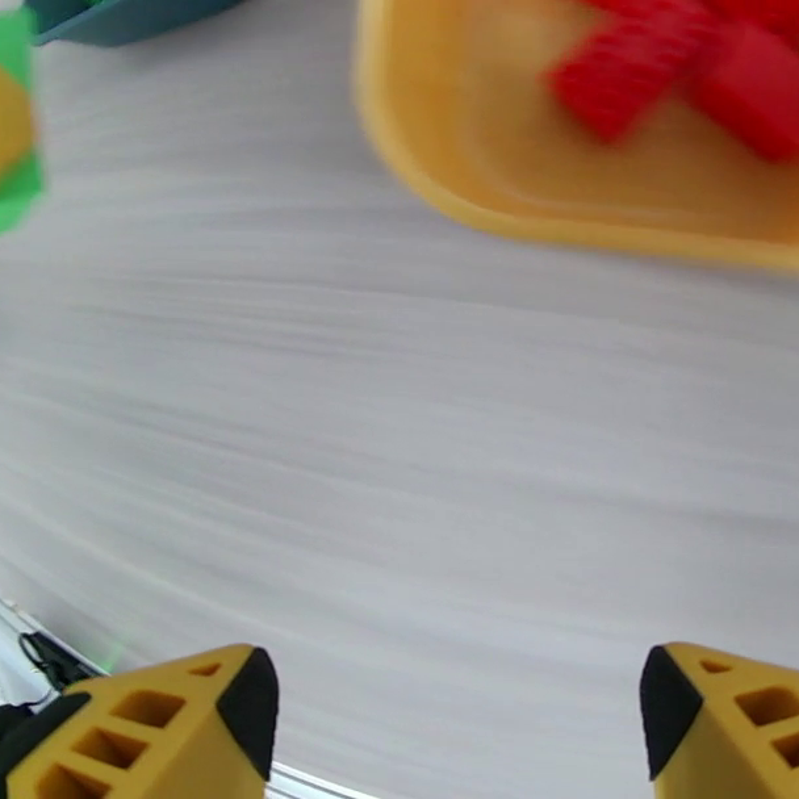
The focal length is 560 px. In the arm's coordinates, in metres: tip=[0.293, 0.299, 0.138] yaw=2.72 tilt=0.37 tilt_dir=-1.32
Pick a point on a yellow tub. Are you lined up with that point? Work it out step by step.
Yellow tub: at (630, 196)
Spot straight below the gripper: (550, 472)
Offset right in the picture ≈ 0.028 m
Offset up in the picture ≈ 0.101 m
Picture right, in the arm's axes = (cos(yaw), sin(yaw)) = (cos(2.72), sin(2.72)) = (-0.912, 0.409)
Picture up, in the arm's axes = (-sin(yaw), cos(yaw)) = (-0.409, -0.912)
Move = offset right × picture right + offset up × picture up = 0.028 × (-0.912, 0.409) + 0.101 × (-0.409, -0.912) = (-0.067, -0.081) m
Target = tip + move = (0.293, 0.299) + (-0.067, -0.081) = (0.226, 0.218) m
Length of the move = √((-0.067)² + (-0.081)²) = 0.105 m
Lined up (within 0.02 m)? 0.105 ≥ 0.02, so no
